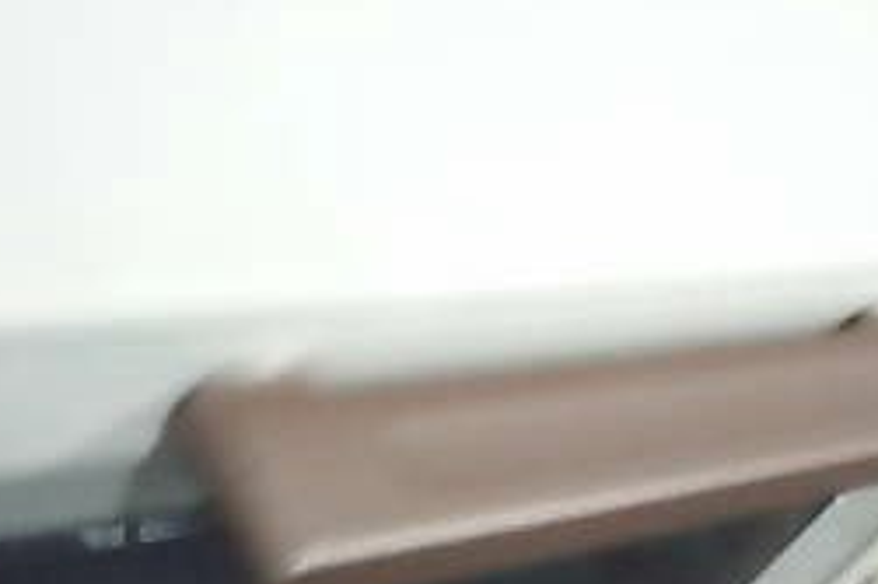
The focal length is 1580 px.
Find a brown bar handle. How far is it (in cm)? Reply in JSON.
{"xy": [578, 449], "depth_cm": 20.4}
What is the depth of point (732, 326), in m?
0.232
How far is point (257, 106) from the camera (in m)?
0.199
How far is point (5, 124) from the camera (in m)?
0.176
